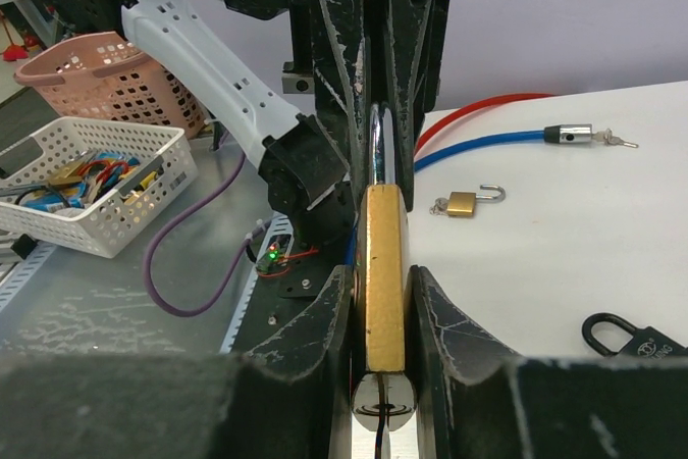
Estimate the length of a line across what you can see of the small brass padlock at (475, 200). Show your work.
Actual size: about 9.5 cm
Opposite edges: (430, 212), (504, 194)
Apparent size = sqrt((504 - 430)^2 + (212 - 194)^2) = 76 px
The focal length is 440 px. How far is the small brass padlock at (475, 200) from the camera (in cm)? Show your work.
Depth = focal length * actual size / apparent size = 440 * 9.5 / 76 = 55.0 cm
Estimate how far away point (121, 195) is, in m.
0.582
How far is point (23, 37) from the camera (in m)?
4.206
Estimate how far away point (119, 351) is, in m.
0.477
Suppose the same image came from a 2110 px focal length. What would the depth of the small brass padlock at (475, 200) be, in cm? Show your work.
Depth = focal length * actual size / apparent size = 2110 * 9.5 / 76 = 263.8 cm
